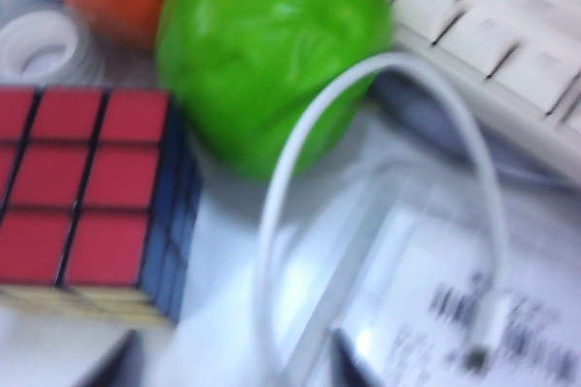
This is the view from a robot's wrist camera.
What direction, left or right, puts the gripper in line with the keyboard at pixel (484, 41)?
Right
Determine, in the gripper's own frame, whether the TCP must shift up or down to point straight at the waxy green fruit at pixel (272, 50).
Up
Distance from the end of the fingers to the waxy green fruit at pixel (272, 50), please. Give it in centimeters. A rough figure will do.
7 centimeters
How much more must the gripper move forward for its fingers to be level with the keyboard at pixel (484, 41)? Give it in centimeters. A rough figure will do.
10 centimeters
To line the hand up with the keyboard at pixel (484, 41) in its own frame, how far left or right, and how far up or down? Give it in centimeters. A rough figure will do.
8 centimeters right and 4 centimeters up
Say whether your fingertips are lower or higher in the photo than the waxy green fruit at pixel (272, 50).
Lower
